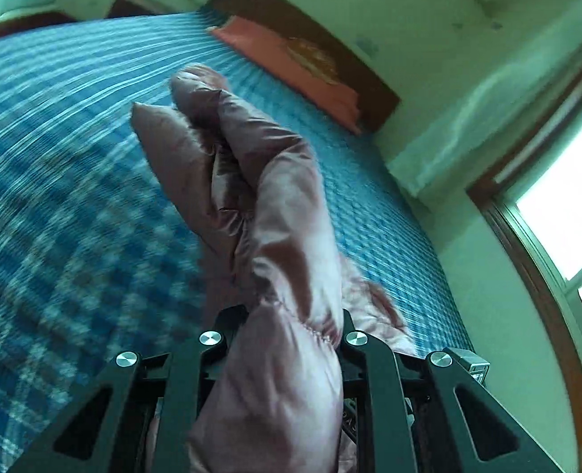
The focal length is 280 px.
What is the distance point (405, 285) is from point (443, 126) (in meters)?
0.682

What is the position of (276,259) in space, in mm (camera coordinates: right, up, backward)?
(-5, -7, -90)

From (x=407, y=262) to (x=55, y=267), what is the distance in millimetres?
784

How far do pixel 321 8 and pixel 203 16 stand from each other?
76.3 cm

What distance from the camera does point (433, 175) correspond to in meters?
0.973

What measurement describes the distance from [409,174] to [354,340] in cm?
105.2

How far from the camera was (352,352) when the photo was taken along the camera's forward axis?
0.264 feet

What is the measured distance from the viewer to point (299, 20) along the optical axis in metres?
1.299

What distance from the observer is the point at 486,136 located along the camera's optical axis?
88.2 cm

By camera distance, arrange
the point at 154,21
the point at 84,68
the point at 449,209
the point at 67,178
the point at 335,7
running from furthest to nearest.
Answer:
the point at 335,7
the point at 449,209
the point at 154,21
the point at 84,68
the point at 67,178

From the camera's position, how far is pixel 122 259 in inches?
8.51

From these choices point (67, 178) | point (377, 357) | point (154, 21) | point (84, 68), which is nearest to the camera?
point (377, 357)

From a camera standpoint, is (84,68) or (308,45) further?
(308,45)

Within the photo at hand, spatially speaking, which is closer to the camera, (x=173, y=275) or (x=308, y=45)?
(x=173, y=275)

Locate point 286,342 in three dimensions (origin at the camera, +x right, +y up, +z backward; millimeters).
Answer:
(-1, -29, -71)

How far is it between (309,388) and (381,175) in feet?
4.315

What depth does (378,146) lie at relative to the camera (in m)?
1.742

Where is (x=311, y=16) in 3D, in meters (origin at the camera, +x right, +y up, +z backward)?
(0.139, 1.396, -1.338)

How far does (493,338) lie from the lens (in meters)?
0.696

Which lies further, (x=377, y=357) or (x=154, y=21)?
(x=154, y=21)

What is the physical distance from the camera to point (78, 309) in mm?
163

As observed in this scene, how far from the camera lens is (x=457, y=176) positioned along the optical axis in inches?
40.24

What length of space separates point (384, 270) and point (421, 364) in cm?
55.2
